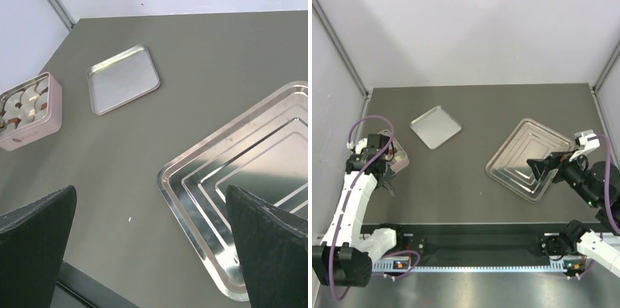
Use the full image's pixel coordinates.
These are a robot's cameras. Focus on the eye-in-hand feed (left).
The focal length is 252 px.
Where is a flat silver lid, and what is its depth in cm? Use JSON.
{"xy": [123, 78], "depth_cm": 66.8}
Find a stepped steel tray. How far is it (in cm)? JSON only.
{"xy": [259, 167], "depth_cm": 43.5}
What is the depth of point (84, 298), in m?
0.43
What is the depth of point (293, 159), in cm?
42.1
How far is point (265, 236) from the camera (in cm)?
9.8
